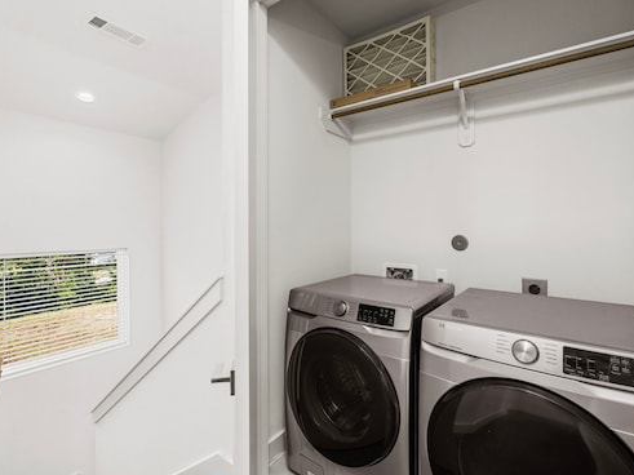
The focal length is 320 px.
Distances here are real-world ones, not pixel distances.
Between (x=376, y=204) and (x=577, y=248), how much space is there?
3.04ft

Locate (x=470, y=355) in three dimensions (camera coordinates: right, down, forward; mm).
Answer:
(430, 326, 892)

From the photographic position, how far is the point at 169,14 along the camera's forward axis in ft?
7.09

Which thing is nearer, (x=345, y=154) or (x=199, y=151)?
(x=345, y=154)

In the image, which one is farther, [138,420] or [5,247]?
[5,247]

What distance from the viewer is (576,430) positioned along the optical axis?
2.44ft

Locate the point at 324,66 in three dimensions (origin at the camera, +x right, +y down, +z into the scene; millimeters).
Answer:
(45, -915, 1651)

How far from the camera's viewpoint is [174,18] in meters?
2.20

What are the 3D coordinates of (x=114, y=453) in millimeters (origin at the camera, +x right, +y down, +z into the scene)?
(-1476, 1572, 2429)

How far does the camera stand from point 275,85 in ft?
4.48

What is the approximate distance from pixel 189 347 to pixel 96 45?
239 cm

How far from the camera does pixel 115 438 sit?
2432mm

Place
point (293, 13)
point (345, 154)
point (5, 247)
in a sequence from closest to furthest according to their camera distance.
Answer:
point (293, 13), point (345, 154), point (5, 247)

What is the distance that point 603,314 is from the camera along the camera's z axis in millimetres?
1016

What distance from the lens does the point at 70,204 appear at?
11.1 ft

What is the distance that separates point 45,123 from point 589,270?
14.6 feet

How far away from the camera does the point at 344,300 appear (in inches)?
46.9

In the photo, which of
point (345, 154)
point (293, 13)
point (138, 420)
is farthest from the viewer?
point (138, 420)

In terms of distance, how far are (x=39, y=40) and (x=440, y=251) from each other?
3160 millimetres

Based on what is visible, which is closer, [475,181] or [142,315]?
[475,181]

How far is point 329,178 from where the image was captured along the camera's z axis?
171 centimetres

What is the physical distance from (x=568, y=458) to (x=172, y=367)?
2.06 m

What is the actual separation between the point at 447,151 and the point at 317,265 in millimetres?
872
